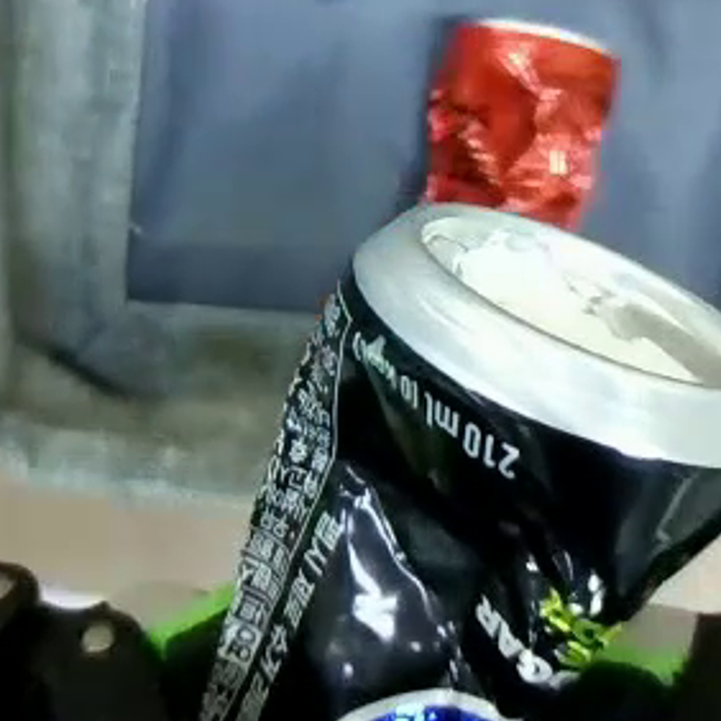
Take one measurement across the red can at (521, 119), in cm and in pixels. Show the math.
Physical size ≈ 5.1 cm
Opposite edges: (431, 102), (602, 135)
Apparent size = sqrt((602 - 431)^2 + (135 - 102)^2) = 174 px
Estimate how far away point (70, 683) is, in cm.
9.3
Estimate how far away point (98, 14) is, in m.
0.27
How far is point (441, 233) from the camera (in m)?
0.11
